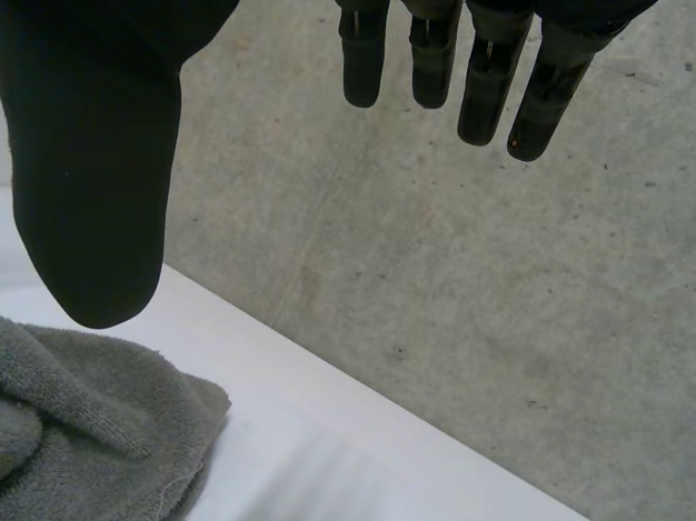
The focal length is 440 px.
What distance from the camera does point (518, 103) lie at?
610 mm

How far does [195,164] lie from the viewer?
77.4cm

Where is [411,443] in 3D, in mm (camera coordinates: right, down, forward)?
(90, 258, 616)

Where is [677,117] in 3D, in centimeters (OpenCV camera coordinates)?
(42.6, -18.5, 55.9)

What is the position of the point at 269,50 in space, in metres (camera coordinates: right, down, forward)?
(-0.130, -0.348, 0.717)

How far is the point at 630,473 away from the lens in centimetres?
60.3

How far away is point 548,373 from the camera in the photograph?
0.625 m

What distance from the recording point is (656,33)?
55.9 centimetres

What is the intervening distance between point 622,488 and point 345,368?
42.3 cm

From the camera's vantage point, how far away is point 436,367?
0.671 metres

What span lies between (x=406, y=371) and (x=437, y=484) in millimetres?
168

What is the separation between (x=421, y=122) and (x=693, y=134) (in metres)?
0.349

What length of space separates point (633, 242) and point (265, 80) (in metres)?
0.605

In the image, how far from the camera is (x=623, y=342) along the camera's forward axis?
0.596m

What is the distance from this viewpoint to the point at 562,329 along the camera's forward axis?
2.022 ft

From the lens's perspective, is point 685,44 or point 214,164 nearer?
point 685,44

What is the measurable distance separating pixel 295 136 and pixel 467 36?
11.78 inches

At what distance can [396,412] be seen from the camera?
66.8 cm

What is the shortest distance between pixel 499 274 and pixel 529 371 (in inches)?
5.73
